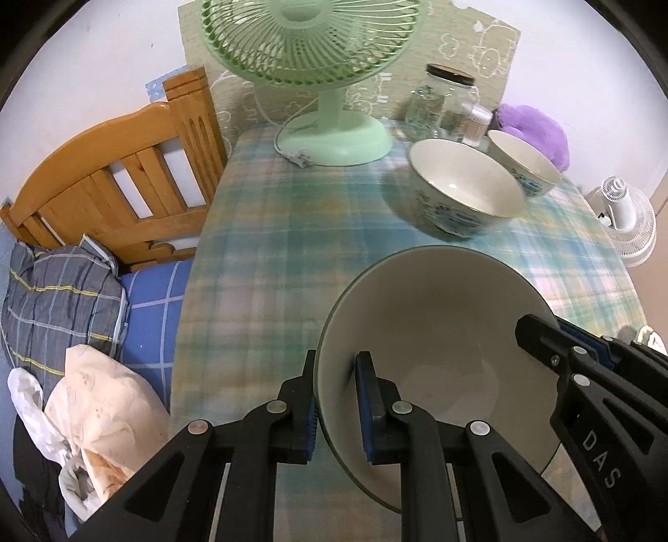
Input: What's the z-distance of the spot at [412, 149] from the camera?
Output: 210 mm
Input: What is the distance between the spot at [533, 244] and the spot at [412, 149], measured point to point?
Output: 192 mm
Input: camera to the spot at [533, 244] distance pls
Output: 247 mm
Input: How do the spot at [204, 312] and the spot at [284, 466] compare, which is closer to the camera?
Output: the spot at [284, 466]
